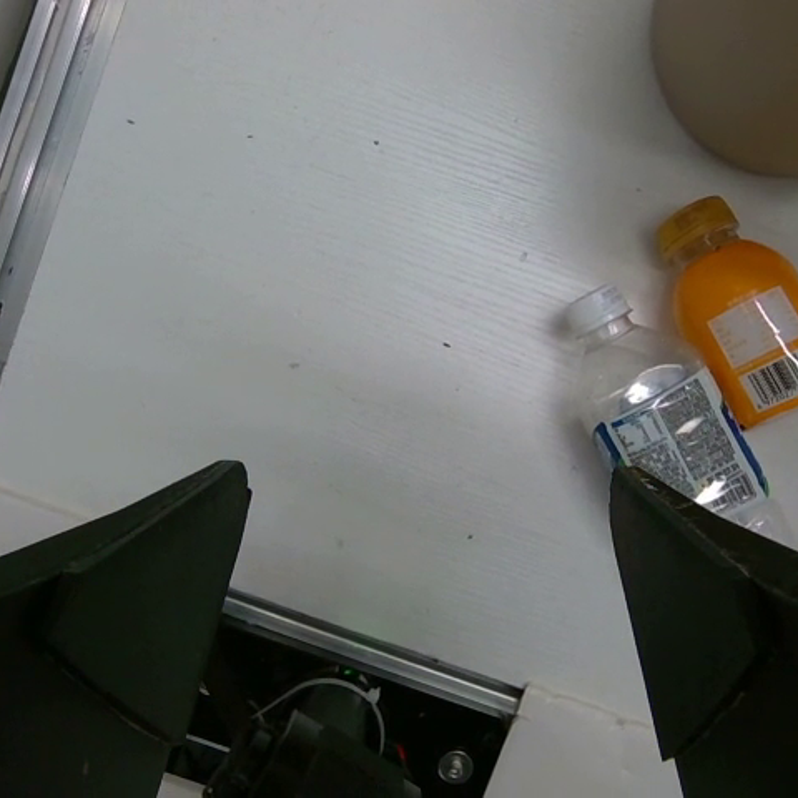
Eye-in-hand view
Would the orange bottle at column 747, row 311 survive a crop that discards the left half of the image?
yes
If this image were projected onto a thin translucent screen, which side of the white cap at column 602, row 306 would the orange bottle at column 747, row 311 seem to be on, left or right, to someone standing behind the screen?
left
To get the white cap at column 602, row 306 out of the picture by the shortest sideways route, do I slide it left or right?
right
